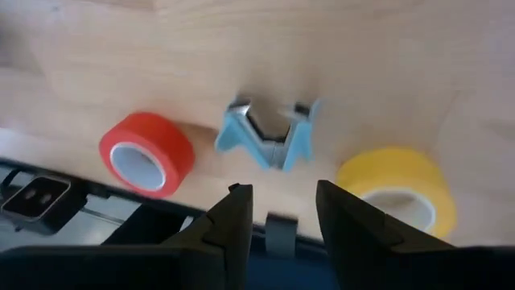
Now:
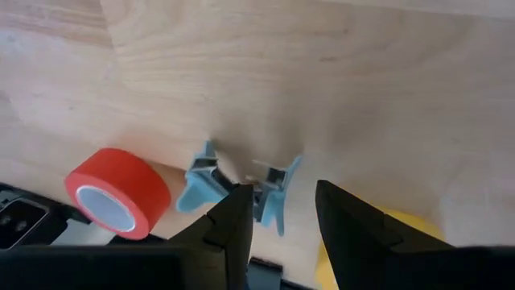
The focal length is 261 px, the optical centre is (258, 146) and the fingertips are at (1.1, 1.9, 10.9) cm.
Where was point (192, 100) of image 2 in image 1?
[226, 55]
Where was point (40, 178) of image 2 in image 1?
[66, 154]
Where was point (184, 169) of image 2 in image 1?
[212, 126]
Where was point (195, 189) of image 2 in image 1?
[231, 129]
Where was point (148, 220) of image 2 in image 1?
[178, 174]
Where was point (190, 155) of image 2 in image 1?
[218, 112]
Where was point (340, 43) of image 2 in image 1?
out of view
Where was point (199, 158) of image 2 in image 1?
[232, 103]
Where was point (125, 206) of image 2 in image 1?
[158, 160]
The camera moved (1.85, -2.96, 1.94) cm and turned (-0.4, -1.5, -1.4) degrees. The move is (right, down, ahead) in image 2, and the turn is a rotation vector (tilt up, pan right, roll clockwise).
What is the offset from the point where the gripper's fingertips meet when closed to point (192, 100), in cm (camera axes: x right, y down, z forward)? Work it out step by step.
Match in image 1: (226, 55)
Lens distortion: small
Without the rotation = (226, 55) rotated by (0.4, 1.5, 1.4) degrees = (235, 53)
Parallax in y = 53 − 100 = -47 px
Pixels from centre = 53 − 146 = -93 px
Depth = (focal length × move down − pixels from centre × move ahead) ÷ parallax = (261 × (-2.96) − (-93) × 1.94) ÷ (-47) = (-772.56 − (-180.42)) ÷ (-47) = -592.14 ÷ (-47) = 12.6 cm
Right of the camera = (x − centre x) × depth ÷ focal length = (192 − 258) × 12.6 ÷ 261 = -3.2 cm
Down from the camera = (y − centre y) × depth ÷ focal length = (100 − 146) × 12.6 ÷ 261 = -2.2 cm
From the fingertips = (right, down, depth) − fingertips = (-3.2, -2.2, 12.6) − (1.1, 1.9, 10.9) = (-4.3, -4.1, 1.7) cm
Between the fingers? no
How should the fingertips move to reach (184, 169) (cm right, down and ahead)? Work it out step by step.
Match in image 1: (212, 126)
Lens distortion: small
Without the rotation = (212, 126) rotated by (0.4, 1.5, 1.4) degrees = (220, 123)
Parallax in y = 123 − 169 = -46 px
Pixels from centre = 123 − 146 = -23 px
Depth = (focal length × move down − pixels from centre × move ahead) ÷ parallax = (261 × (-2.96) − (-23) × 1.94) ÷ (-46) = (-772.56 − (-44.62)) ÷ (-46) = -727.94 ÷ (-46) = 15.8 cm
Right of the camera = (x − centre x) × depth ÷ focal length = (184 − 258) × 15.8 ÷ 261 = -4.5 cm
Down from the camera = (y − centre y) × depth ÷ focal length = (169 − 146) × 15.8 ÷ 261 = 1.4 cm
From the fingertips = (right, down, depth) − fingertips = (-4.5, 1.4, 15.8) − (1.1, 1.9, 10.9) = (-5.6, -0.5, 4.9) cm
Between the fingers? no
